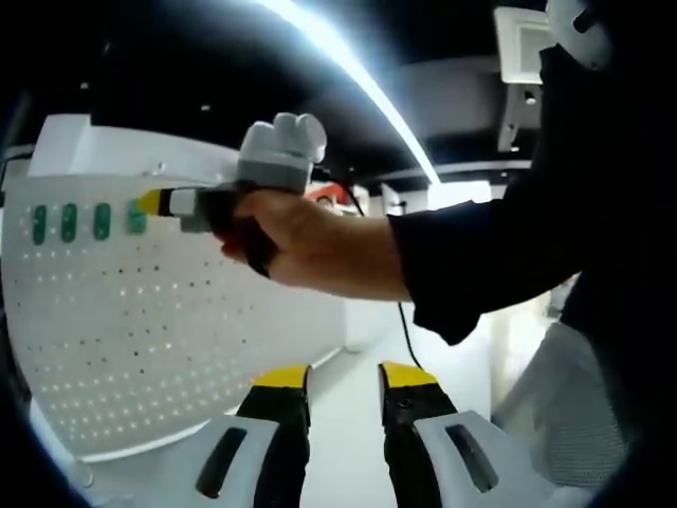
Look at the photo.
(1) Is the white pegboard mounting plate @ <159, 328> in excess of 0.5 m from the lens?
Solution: no
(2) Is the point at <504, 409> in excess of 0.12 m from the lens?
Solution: yes
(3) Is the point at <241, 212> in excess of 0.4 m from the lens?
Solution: no
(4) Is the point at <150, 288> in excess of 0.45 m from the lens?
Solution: no
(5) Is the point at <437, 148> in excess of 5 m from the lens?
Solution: no
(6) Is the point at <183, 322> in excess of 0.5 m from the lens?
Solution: no
